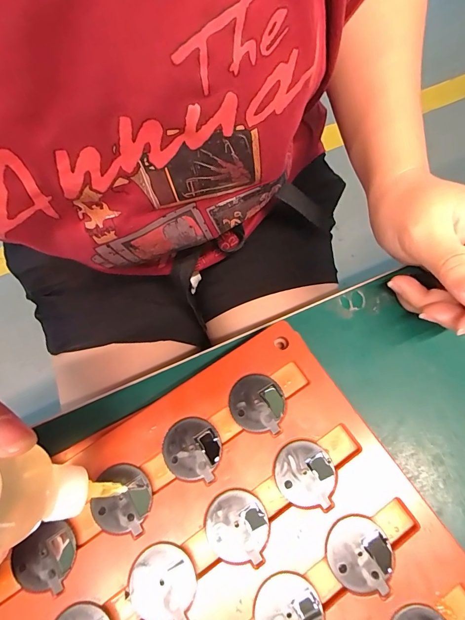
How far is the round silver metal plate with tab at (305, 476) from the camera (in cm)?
16.8
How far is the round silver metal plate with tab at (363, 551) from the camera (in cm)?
15.6
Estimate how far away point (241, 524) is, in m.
0.158
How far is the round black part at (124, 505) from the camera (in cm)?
16.5
